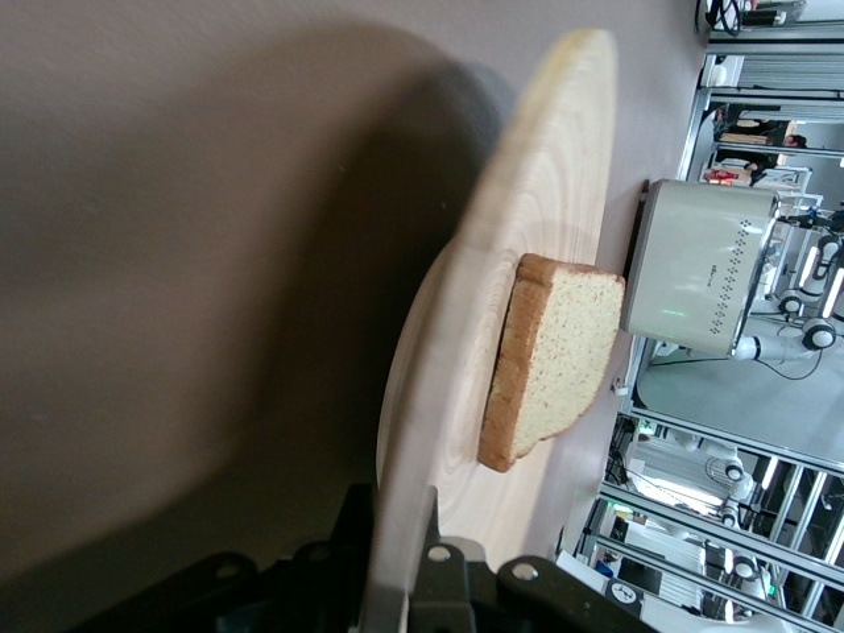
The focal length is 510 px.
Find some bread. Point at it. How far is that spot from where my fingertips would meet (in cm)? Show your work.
Where the fingertips would meet: pixel (394, 515), depth: about 16.4 cm
Bread: pixel (563, 313), depth: about 21.9 cm
Forward = object depth - fingertip depth = 21.9 - 16.4 = 5.5 cm
Right of the fingertips: about 6.9 cm
Down from the fingertips: about -6.6 cm
Straight-line distance = sqrt(forward^2 + right^2 + down^2) = sqrt(5.5^2 + 6.9^2 + (-6.6)^2) = 11.0 cm
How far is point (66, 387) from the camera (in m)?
0.096
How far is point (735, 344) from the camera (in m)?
0.748
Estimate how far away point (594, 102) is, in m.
0.241
